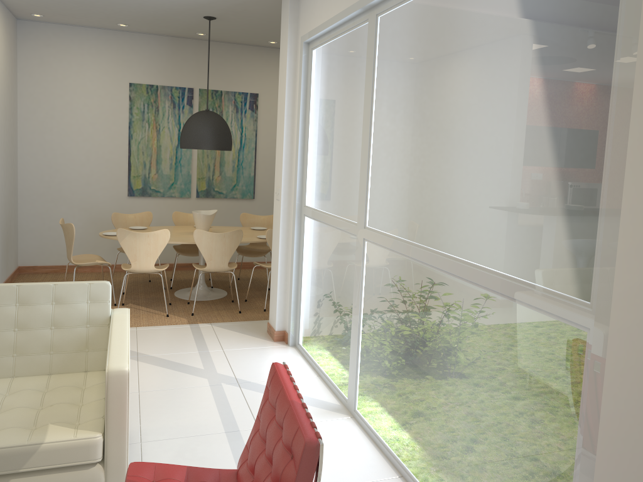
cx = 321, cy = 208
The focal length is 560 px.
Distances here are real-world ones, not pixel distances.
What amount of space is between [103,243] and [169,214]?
93cm

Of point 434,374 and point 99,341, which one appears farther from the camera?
point 99,341

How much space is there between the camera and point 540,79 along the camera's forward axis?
6.78 ft

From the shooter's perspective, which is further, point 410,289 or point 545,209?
point 410,289

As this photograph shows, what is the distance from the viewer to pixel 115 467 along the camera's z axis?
2.49 meters

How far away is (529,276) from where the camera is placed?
2.11 meters

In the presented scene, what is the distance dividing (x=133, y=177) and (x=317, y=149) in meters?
3.87

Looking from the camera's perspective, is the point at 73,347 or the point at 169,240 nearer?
the point at 73,347

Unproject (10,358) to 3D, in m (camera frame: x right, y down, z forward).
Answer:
(-1.67, 0.81, 3.00)

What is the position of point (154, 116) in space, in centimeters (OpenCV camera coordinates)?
(-224, -123, 747)

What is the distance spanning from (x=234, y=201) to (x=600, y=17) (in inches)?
257

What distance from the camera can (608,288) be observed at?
168 cm

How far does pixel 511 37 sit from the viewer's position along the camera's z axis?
2.23 metres

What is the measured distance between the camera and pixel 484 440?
2.36 metres

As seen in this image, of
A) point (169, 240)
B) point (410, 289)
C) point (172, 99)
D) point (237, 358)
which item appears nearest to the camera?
point (410, 289)

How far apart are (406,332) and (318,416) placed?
41.8 inches

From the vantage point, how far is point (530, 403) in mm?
2091

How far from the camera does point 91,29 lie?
7.12m

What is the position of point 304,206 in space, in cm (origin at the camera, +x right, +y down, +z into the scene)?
(-14, -1, 478)

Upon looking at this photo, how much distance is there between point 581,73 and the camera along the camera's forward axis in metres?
1.88

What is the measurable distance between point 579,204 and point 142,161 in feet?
21.4

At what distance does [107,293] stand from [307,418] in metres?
1.75

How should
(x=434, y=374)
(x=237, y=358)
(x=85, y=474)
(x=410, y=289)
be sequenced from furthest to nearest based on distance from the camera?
(x=237, y=358) → (x=410, y=289) → (x=434, y=374) → (x=85, y=474)
